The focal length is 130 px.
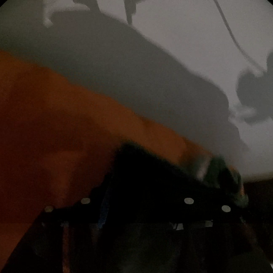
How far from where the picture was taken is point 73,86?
215 mm

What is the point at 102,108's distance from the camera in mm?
230

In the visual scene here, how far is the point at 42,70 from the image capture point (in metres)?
0.19

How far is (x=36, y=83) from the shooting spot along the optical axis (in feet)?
0.58

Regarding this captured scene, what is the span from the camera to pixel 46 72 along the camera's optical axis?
192 millimetres

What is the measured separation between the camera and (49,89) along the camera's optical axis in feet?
0.61

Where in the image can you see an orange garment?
(33,130)

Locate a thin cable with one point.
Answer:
(232, 37)

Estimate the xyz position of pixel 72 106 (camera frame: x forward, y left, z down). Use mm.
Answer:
(200, 110, -53)

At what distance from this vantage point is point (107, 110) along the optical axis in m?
0.24

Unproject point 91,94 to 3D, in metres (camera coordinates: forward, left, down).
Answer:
(0.231, 0.086, -0.082)

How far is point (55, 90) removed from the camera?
0.631 feet
